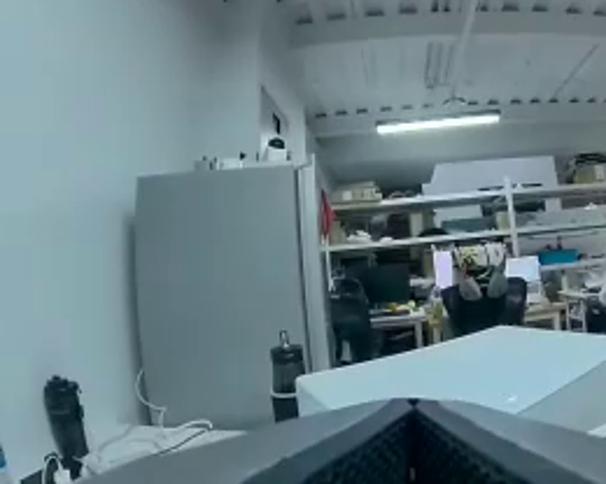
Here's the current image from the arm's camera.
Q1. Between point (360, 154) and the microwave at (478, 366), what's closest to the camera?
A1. the microwave at (478, 366)

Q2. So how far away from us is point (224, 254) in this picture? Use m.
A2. about 1.035 metres

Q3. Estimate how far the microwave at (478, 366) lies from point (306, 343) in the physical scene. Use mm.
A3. about 613 millimetres

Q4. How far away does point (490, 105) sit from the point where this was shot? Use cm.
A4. about 335.4 centimetres

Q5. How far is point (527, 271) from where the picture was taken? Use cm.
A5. about 250.6 centimetres

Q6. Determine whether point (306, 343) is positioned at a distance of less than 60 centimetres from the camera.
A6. no

